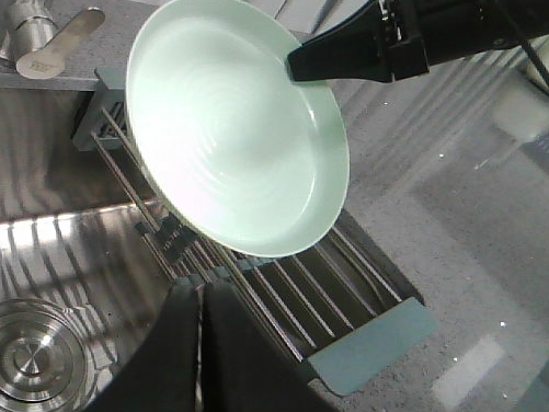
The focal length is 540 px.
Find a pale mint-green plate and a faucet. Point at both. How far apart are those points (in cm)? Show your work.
Pale mint-green plate: at (240, 144), depth: about 38.4 cm
Faucet: at (24, 39), depth: about 43.9 cm
Gap across the image: about 19.1 cm
Depth gap = 43.9 - 38.4 = 5.5 cm
Distance = sqrt(gap across the image^2 + depth gap^2) = sqrt(19.1^2 + 5.5^2) = 19.9 cm
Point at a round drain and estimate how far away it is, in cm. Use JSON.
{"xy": [29, 359], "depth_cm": 52.1}
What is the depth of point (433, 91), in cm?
114.2
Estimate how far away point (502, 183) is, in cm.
91.9
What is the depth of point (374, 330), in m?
0.469
